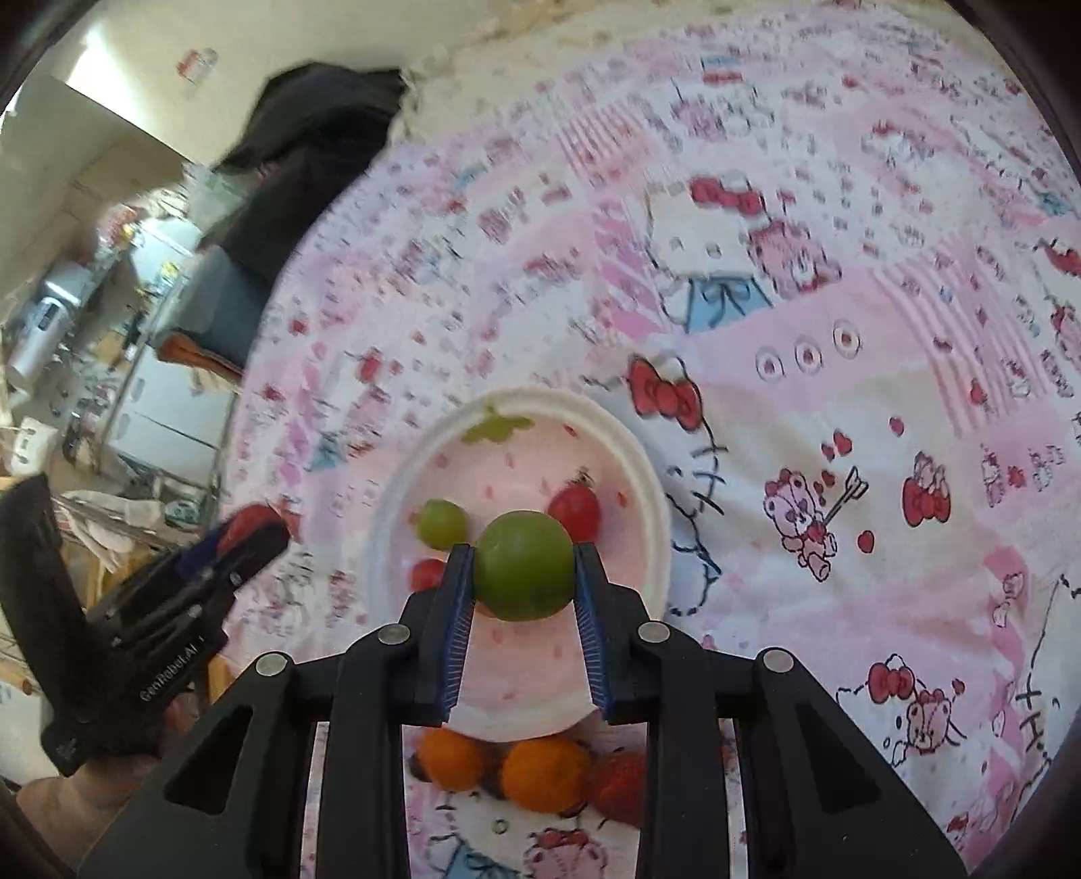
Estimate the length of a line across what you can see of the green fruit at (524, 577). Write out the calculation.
Real size ≈ 3.2 cm
Endpoints: (524, 510), (524, 621)
Apparent size = 621 − 510 = 111 px
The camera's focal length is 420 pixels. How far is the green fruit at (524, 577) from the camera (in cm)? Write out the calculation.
Distance from the camera = focal length × real size / apparent size = 420 × 3.2 / 111 = 12.1 cm
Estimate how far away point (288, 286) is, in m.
0.438
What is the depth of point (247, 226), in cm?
49.9
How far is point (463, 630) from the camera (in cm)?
9.2
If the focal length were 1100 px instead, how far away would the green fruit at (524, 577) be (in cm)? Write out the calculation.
Distance from the camera = focal length × real size / apparent size = 1100 × 3.2 / 111 = 31.7 cm
